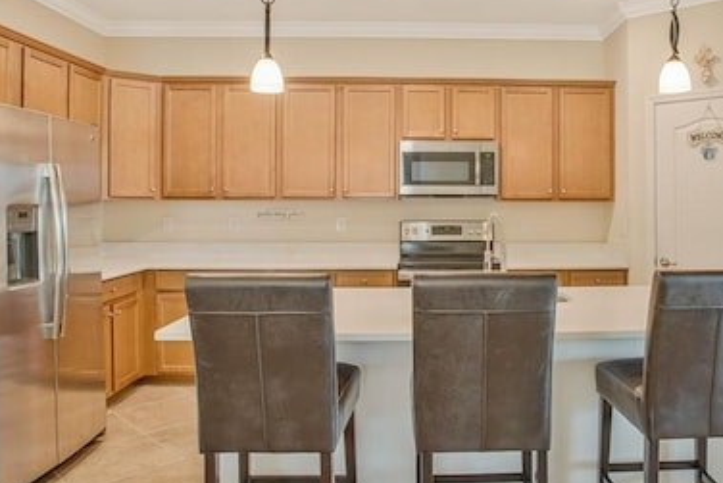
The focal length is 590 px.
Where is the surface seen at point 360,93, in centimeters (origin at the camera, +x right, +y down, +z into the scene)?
(1, -116, 464)

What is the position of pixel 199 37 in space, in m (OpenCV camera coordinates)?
(-1.28, -1.66, 4.97)

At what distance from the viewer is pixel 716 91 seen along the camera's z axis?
3507 millimetres

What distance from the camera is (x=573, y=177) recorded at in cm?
450

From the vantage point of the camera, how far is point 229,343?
1.88 m

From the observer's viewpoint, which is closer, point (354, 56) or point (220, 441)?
point (220, 441)

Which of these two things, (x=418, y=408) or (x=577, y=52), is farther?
(x=577, y=52)

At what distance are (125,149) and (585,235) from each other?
144 inches

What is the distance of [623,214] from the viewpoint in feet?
14.0

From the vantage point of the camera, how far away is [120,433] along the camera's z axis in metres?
3.83

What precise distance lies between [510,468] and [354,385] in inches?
29.9

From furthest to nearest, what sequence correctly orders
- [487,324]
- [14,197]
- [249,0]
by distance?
[249,0] > [14,197] > [487,324]

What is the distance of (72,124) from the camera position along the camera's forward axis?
10.9 feet

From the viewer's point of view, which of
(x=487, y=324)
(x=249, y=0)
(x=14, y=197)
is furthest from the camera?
(x=249, y=0)

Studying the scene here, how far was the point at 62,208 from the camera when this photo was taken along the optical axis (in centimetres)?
310

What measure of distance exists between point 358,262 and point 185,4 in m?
2.26

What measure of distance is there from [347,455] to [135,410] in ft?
7.56

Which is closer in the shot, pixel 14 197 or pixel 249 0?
pixel 14 197

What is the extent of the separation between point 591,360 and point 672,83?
128 cm

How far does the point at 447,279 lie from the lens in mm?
1769

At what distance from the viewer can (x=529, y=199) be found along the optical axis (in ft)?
15.0

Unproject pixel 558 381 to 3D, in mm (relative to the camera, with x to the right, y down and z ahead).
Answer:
(808, 573, 2370)

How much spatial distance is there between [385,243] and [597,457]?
285 cm
